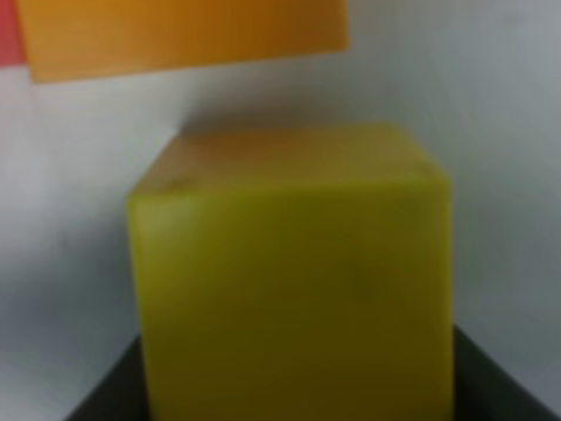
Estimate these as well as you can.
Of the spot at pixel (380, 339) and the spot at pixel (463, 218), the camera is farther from the spot at pixel (463, 218).
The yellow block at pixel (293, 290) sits 89 mm from the camera.
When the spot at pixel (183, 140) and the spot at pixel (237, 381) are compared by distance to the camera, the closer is the spot at pixel (237, 381).
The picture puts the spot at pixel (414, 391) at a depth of 94 mm.
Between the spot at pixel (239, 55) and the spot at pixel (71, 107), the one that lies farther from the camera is the spot at pixel (71, 107).
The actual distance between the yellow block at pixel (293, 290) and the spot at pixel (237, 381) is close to 14 mm.
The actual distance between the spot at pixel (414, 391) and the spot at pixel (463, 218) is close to 53 mm.
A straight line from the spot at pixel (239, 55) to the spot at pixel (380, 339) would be 40 mm long.
